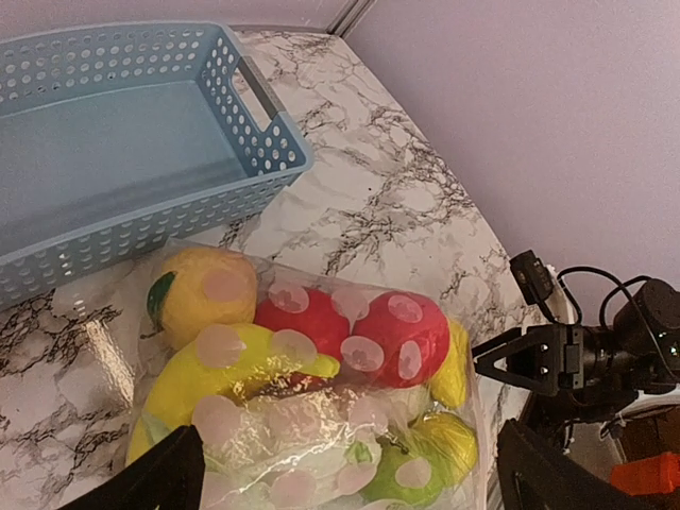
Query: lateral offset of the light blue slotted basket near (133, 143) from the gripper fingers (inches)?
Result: 8.1 inches left
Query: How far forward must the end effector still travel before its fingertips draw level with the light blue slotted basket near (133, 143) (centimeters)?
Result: Roughly 24.8 centimeters
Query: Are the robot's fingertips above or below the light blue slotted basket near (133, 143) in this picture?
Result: Below
